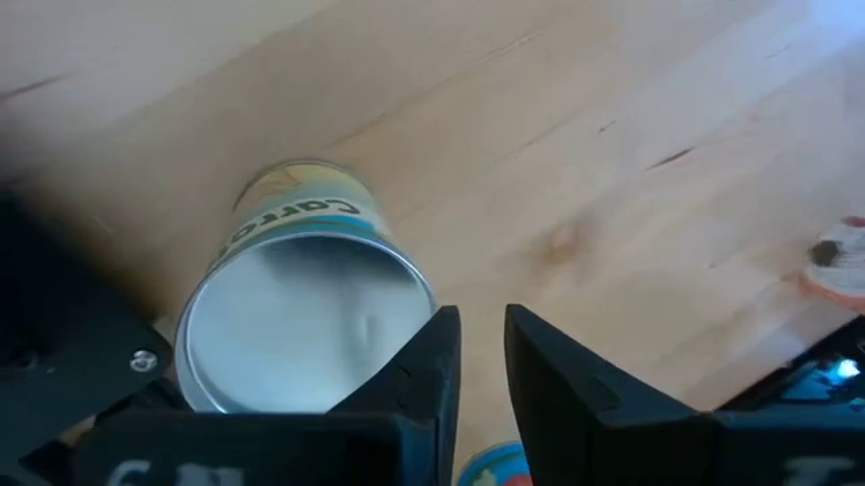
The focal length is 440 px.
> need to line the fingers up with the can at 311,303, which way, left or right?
left
